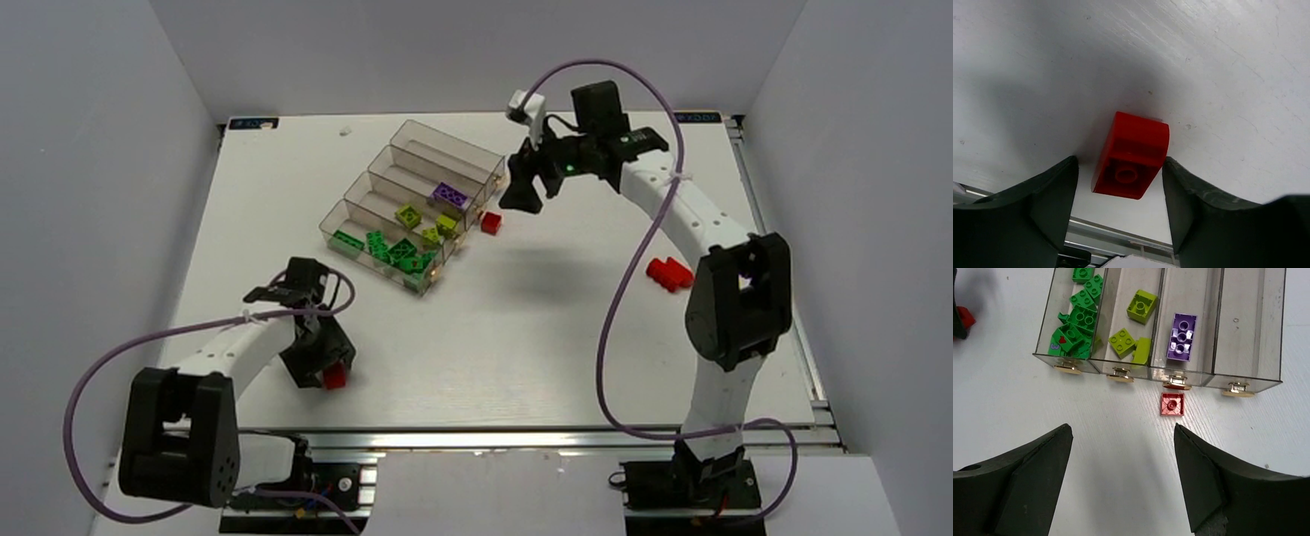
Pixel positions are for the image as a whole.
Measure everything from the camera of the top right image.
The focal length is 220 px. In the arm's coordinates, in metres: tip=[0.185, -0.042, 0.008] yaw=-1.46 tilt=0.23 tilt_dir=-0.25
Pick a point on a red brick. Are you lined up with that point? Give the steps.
Red brick: at (1134, 148)
Going straight down, the gripper lands at: (1119, 160)
Offset right in the image ≈ 0.008 m
Offset up in the image ≈ 0.027 m
Image right, in the arm's axes = (cos(yaw), sin(yaw)) = (cos(-1.46), sin(-1.46)) = (0.111, -0.994)
Image up, in the arm's axes = (-sin(yaw), cos(yaw)) = (0.994, 0.111)
Move = offset right × image right + offset up × image up = 0.008 × (0.111, -0.994) + 0.027 × (0.994, 0.111) = (0.028, -0.005) m
New position = tip + move = (0.185, -0.042) + (0.028, -0.005) = (0.213, -0.047) m
Length of the move = √(0.028² + (-0.005)²) = 0.028 m
Lined up (within 0.02 m)? 0.028 ≥ 0.02, so no
